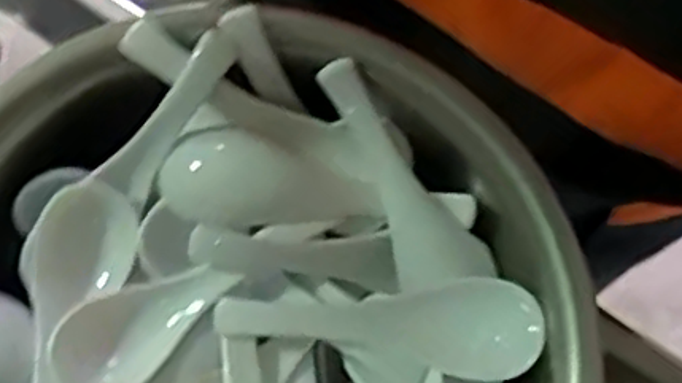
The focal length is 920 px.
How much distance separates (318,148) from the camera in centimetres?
36.0

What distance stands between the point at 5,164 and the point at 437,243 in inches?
6.49

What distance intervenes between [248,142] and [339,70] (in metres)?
0.045

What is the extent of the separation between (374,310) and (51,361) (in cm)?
11.9

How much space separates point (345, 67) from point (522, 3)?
7.8cm

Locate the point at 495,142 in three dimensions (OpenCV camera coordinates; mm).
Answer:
(56, -18, 336)

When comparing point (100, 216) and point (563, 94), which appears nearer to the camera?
point (563, 94)

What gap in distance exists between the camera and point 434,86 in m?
0.341

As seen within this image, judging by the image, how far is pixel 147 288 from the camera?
13.45 inches

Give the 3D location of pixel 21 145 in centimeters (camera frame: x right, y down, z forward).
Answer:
(-11.9, -1.7, 34.3)

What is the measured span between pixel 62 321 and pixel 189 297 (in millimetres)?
46

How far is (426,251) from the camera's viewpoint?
34.9 cm

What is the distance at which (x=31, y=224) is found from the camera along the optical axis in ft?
1.135

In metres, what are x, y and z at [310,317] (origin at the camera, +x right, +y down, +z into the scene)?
(-0.011, 0.047, 0.345)

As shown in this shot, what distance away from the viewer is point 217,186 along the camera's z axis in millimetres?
351

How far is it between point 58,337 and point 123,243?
4.2 cm

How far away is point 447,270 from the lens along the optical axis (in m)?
0.347

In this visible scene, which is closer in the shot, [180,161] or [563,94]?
[563,94]

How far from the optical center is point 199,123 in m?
0.346

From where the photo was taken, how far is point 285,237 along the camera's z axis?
0.350 m

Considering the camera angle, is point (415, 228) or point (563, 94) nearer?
point (563, 94)
